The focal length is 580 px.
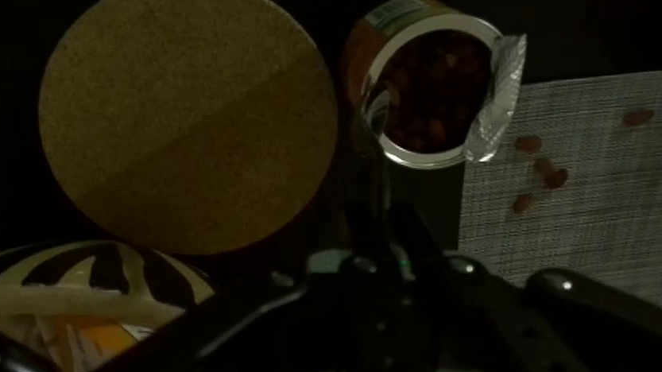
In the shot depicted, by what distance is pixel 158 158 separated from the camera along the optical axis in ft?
1.163

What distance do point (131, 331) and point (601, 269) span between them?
0.375m

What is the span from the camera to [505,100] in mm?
312

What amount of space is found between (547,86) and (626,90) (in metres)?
0.056

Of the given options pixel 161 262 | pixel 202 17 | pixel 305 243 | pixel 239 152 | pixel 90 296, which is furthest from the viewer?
pixel 305 243

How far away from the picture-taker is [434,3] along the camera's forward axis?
12.94 inches

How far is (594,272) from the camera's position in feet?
1.543

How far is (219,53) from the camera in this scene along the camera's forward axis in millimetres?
334

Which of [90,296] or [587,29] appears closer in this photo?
[90,296]

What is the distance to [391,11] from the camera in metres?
0.327

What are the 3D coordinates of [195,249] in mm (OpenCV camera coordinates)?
(-92, 43, 387)

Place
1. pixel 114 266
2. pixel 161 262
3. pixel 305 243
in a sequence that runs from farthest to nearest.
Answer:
1. pixel 305 243
2. pixel 161 262
3. pixel 114 266

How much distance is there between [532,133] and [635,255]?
0.146 m

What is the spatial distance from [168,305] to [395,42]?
0.548 ft

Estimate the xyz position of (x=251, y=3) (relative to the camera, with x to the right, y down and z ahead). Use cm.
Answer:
(-4.5, -10.3, 32.4)

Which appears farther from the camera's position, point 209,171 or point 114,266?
point 209,171

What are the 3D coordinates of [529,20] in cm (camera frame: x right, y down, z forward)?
(12.0, -10.1, 36.9)

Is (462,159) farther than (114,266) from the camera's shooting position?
Yes

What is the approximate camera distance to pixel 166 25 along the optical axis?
322 mm

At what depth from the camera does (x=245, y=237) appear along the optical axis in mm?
390

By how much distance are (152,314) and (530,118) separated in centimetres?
28.1

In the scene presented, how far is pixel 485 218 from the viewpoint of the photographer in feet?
1.403

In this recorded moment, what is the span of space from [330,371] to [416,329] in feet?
0.110
